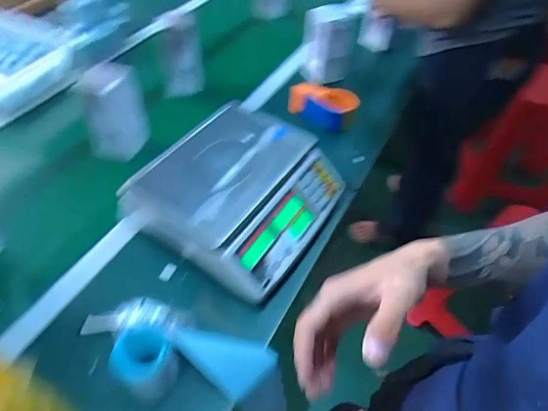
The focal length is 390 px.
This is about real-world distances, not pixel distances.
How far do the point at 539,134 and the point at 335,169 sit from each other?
1.029m

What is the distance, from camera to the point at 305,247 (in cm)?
65.9

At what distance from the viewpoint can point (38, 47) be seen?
0.898 m

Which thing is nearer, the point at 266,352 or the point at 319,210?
the point at 266,352

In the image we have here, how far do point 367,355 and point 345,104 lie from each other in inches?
25.93

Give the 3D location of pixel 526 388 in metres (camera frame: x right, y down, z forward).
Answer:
(0.188, 0.136, 0.285)

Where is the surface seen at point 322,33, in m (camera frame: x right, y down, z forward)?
(0.116, -0.408, 0.924)

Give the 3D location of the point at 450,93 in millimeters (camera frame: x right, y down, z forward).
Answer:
(421, -266, 919)

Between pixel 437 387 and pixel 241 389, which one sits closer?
pixel 437 387

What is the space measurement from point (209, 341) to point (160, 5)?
4.748ft

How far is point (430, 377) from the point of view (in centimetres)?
50.7

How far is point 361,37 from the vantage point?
3.363ft

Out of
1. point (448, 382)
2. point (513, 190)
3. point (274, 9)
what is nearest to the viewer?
point (448, 382)

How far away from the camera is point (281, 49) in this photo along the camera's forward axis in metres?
0.983

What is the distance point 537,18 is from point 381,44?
0.371 m

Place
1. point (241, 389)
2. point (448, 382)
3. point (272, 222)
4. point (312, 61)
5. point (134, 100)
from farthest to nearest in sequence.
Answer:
1. point (312, 61)
2. point (134, 100)
3. point (272, 222)
4. point (241, 389)
5. point (448, 382)

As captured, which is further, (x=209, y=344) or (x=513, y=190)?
(x=513, y=190)

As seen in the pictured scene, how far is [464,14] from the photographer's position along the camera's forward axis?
0.802 metres

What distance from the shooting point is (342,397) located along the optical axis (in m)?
1.145

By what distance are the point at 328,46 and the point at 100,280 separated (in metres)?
0.710

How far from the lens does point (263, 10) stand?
1.334 meters

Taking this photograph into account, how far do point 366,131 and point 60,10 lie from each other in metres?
0.812

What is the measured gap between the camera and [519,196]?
4.991 ft
